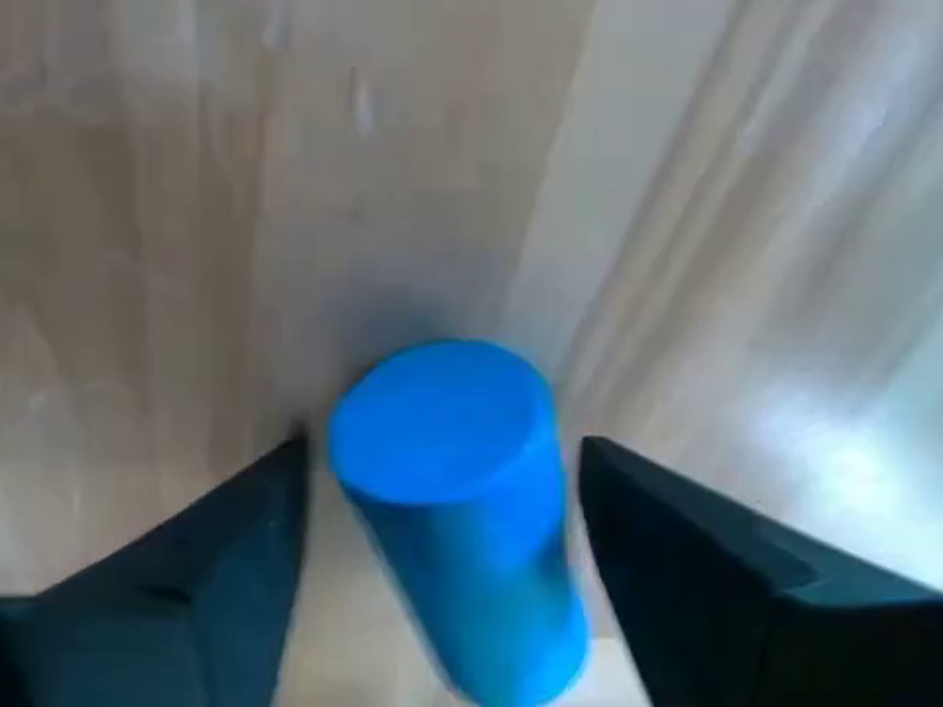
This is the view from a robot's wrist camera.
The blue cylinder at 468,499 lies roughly 3.2 centimetres from the fingertips.
